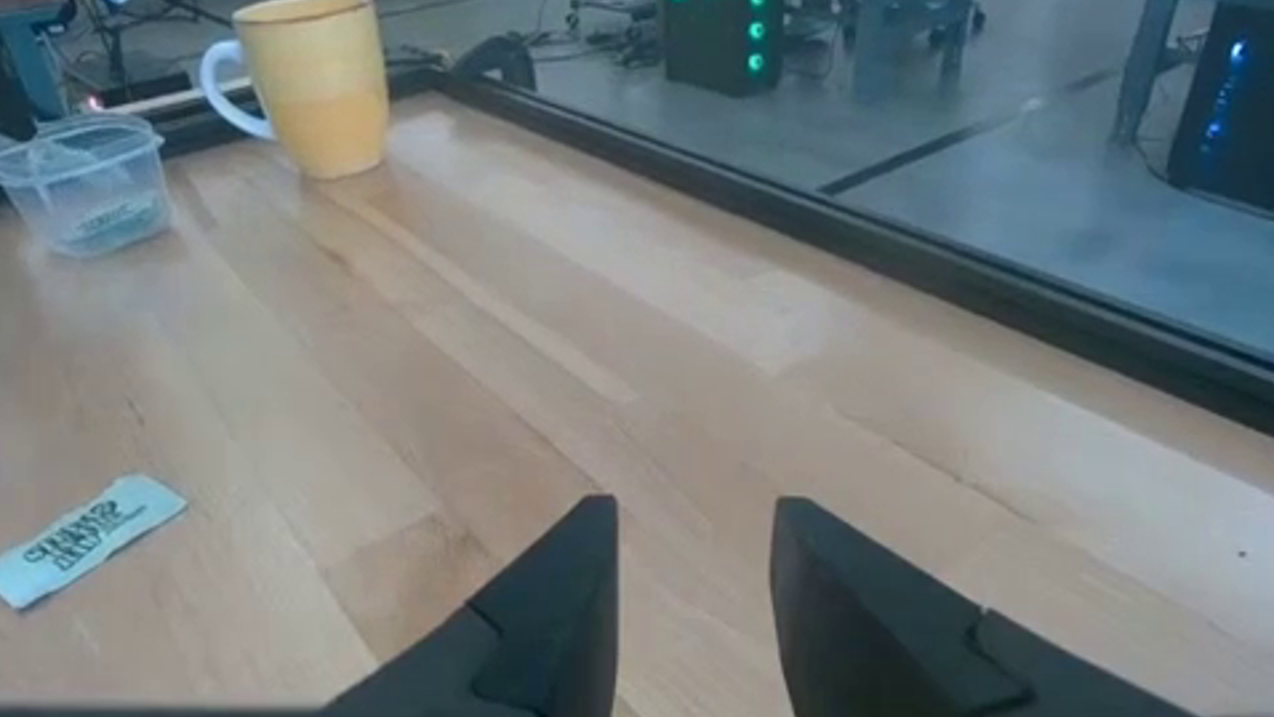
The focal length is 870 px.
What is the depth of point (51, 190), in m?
0.47
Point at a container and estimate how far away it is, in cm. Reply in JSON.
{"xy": [83, 182], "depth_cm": 48.0}
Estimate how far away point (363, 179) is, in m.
0.58
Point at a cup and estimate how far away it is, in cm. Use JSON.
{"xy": [307, 49], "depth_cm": 52.1}
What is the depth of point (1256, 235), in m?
2.32
